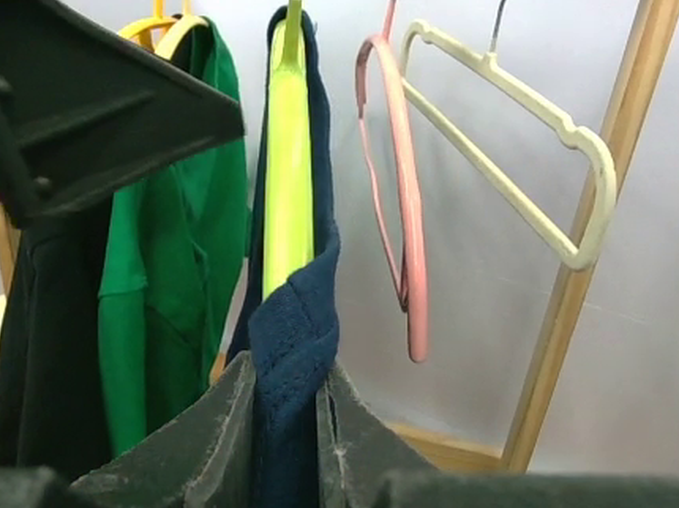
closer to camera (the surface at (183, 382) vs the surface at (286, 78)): the surface at (286, 78)
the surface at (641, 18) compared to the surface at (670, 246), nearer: the surface at (641, 18)
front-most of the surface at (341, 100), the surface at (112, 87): the surface at (112, 87)
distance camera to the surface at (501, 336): 719 millimeters
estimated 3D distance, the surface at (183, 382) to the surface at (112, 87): 219 millimeters
